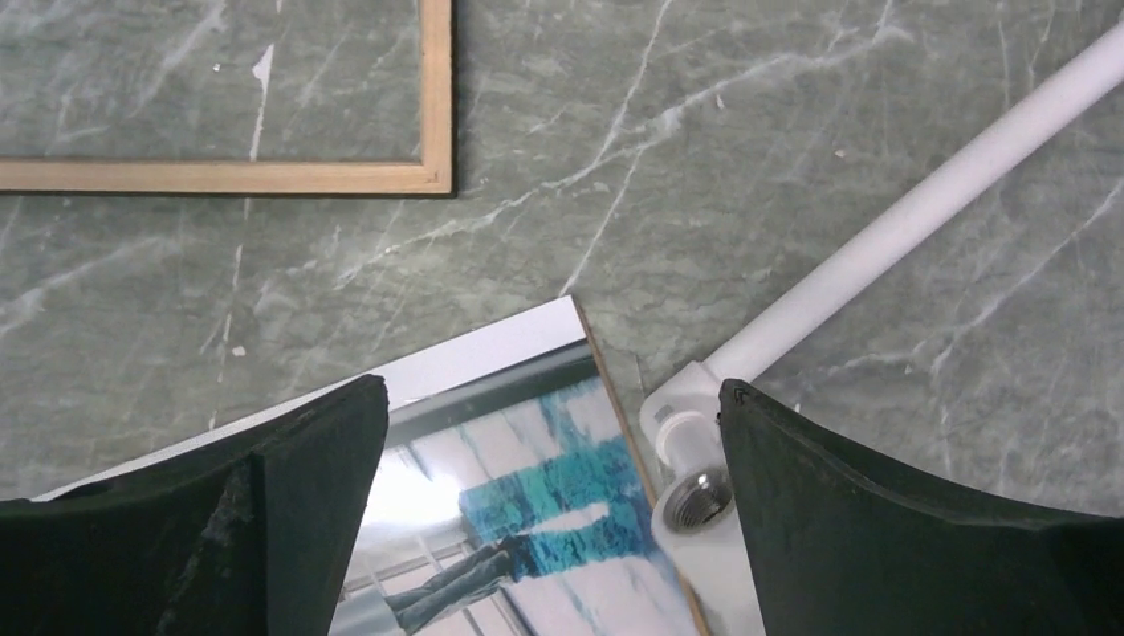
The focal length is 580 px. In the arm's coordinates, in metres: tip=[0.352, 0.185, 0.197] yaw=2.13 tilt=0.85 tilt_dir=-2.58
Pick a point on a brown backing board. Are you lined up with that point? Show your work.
Brown backing board: pixel (29, 175)
Going straight down, the gripper lands at: (564, 340)
Error right in the image ~ -0.286 m
Error up in the image ~ 0.090 m
Image right, in the arm's axes = (cos(yaw), sin(yaw)) = (cos(2.13), sin(2.13)) = (-0.531, 0.848)
Image up, in the arm's axes = (-sin(yaw), cos(yaw)) = (-0.848, -0.531)
Move = error right * image right + error up * image up = -0.286 * (-0.531, 0.848) + 0.090 * (-0.848, -0.531) = (0.076, -0.290) m
Target = tip + move = (0.352, 0.185) + (0.076, -0.290) = (0.428, -0.105) m
Distance to move = sqrt(0.076**2 + (-0.290)**2) = 0.300 m
Lined up (within 0.02 m)? 0.300 >= 0.02, so no
